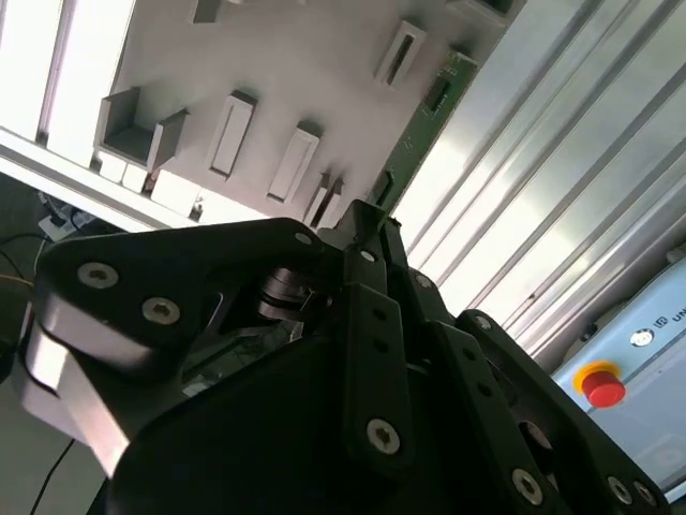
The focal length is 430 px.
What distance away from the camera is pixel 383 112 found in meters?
0.281

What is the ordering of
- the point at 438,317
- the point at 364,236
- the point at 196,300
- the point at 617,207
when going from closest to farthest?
the point at 196,300 → the point at 438,317 → the point at 364,236 → the point at 617,207

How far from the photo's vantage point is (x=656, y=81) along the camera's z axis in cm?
27.4

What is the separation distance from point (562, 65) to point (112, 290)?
29.9 cm

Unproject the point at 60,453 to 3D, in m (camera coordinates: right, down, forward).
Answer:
(-0.909, 0.641, 1.357)

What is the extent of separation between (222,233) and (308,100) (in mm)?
205

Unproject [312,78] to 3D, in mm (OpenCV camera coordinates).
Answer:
(-19, -113, 272)

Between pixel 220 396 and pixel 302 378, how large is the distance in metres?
0.016

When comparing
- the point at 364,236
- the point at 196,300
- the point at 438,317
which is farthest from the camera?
the point at 364,236

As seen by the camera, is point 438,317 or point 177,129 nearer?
point 438,317

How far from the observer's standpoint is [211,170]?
0.294 metres

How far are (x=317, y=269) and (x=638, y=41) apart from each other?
0.279 meters

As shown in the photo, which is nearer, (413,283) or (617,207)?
(413,283)

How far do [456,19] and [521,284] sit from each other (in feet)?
0.693

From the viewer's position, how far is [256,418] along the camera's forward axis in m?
0.065

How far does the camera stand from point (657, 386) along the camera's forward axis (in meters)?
0.362

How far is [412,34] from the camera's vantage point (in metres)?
0.239

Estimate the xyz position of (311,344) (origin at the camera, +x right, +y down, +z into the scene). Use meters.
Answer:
(-0.006, 0.018, 0.084)

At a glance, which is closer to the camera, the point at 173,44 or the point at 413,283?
the point at 413,283

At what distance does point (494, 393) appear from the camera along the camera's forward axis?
3.31 inches

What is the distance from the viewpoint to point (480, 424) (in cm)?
7.3

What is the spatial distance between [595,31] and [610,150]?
0.266ft

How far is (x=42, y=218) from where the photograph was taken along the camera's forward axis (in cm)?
122.5
